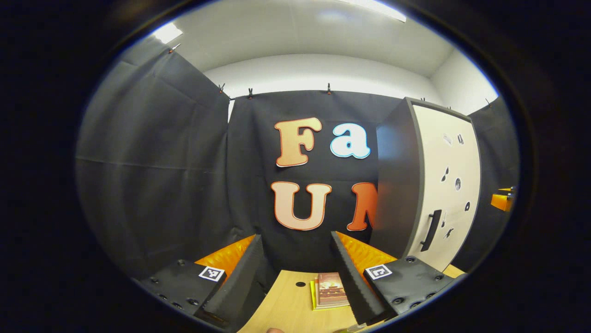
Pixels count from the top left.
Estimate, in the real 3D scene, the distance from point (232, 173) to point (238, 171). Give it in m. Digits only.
0.037

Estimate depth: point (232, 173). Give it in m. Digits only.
0.806

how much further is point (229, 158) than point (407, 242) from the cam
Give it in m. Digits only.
0.548

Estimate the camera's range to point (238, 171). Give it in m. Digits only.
0.818

